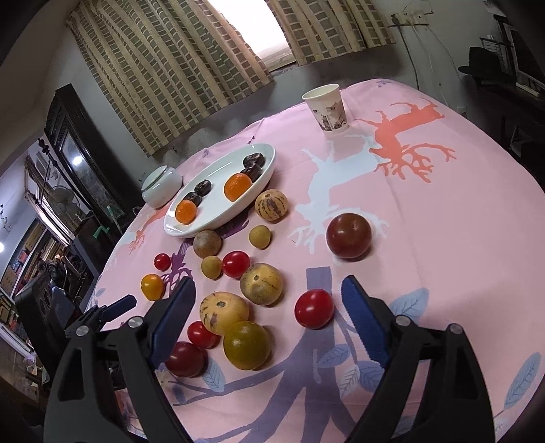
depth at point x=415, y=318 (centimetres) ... 11
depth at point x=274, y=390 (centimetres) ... 13
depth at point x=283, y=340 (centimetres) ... 16
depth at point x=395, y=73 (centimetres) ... 70
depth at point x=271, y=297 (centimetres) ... 17
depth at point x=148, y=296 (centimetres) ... 27
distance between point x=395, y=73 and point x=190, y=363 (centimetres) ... 124
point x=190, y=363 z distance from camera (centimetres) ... 15
